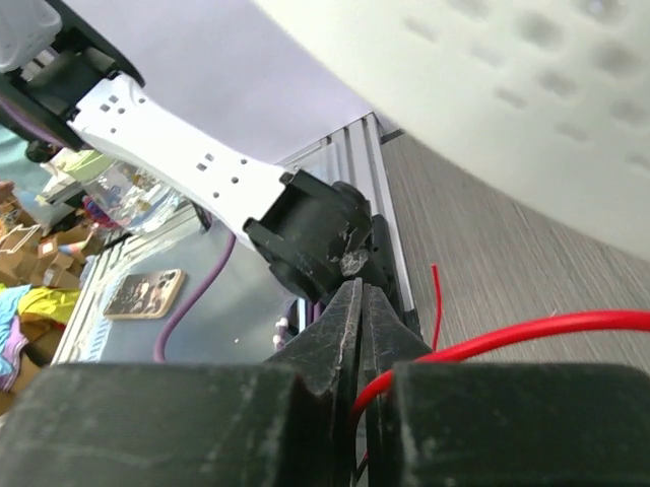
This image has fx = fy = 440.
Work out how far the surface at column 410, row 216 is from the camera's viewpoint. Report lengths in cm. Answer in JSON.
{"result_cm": 46.9}
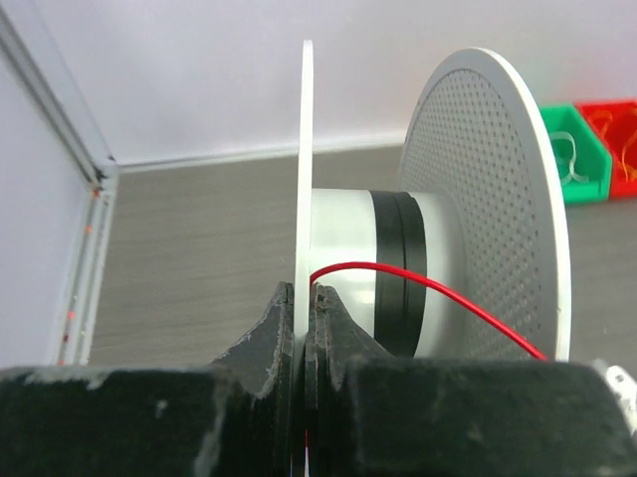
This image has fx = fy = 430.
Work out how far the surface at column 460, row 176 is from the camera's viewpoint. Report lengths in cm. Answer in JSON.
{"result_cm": 17.7}
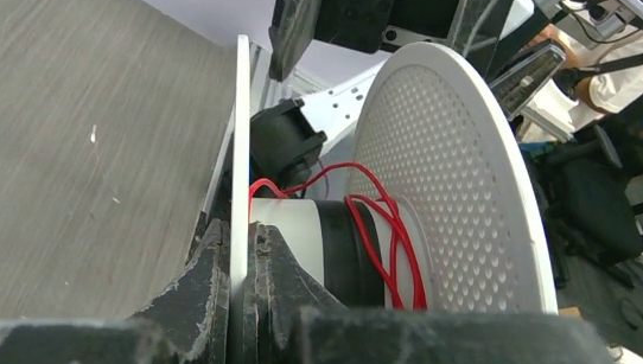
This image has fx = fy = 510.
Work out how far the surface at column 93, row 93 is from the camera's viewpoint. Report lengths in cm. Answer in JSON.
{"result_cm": 59.9}
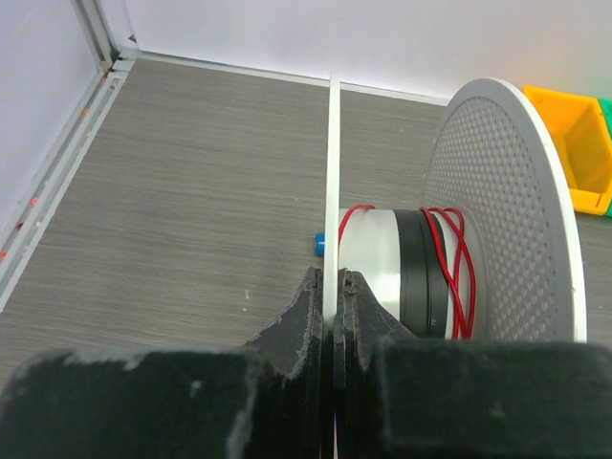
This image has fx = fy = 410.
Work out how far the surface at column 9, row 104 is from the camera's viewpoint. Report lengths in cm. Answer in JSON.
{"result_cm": 53.1}
